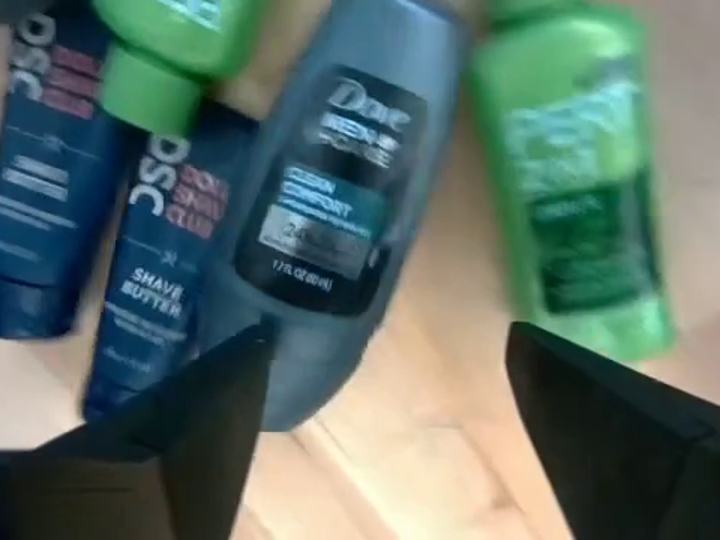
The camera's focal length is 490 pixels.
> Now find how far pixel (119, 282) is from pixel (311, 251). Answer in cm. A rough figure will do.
7 centimeters
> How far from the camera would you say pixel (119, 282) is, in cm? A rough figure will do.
14 centimeters
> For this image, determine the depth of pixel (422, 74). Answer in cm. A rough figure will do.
10 centimeters
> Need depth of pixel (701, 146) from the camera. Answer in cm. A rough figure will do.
12 centimeters
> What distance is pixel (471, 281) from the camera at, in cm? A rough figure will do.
14 centimeters
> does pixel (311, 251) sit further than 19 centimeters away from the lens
nope
